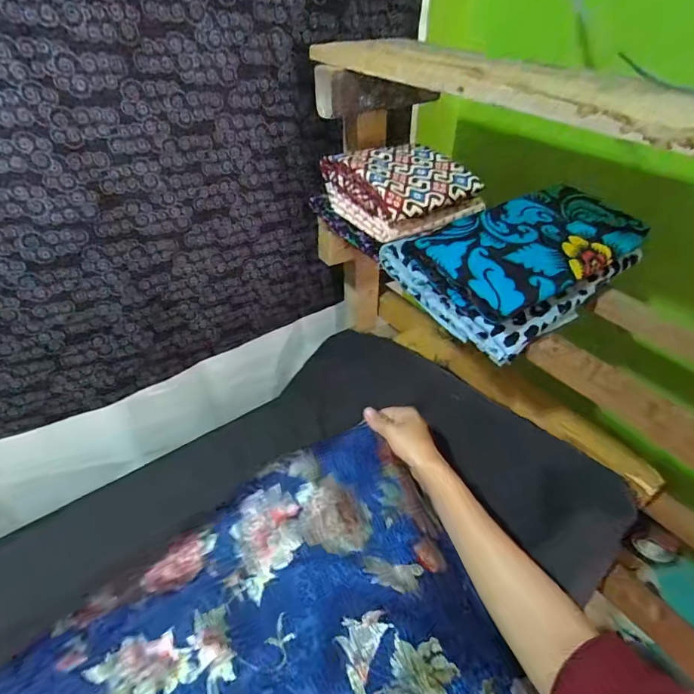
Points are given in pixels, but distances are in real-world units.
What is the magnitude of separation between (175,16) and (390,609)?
66.5 cm

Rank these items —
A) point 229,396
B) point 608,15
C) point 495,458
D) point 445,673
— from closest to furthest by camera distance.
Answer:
1. point 445,673
2. point 608,15
3. point 495,458
4. point 229,396

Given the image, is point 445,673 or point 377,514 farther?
point 377,514

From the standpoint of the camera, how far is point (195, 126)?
576 millimetres

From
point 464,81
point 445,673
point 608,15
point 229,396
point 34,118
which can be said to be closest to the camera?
point 445,673

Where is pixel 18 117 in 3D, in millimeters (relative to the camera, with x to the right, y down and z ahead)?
(-343, -240, 460)

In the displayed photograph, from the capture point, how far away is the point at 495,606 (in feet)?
1.33

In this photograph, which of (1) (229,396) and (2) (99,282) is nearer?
(2) (99,282)

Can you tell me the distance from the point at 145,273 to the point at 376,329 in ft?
1.44

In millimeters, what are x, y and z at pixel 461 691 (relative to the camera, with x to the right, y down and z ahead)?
(93, 279, 338)

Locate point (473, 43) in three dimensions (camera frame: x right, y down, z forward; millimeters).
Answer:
(214, -514, 734)

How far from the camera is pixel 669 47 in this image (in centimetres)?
43.9

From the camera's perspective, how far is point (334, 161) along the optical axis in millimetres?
579

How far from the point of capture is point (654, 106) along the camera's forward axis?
1.188 ft

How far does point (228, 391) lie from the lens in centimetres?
85.0

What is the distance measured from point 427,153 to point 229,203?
30.3cm

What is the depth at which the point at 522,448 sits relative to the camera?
0.64m

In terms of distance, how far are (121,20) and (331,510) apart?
1.857ft

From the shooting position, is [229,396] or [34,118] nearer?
[34,118]

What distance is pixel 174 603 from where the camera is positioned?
1.167 feet

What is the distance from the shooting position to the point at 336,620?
1.177ft

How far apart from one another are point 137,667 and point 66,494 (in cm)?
55.0

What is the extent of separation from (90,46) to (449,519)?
25.05 inches
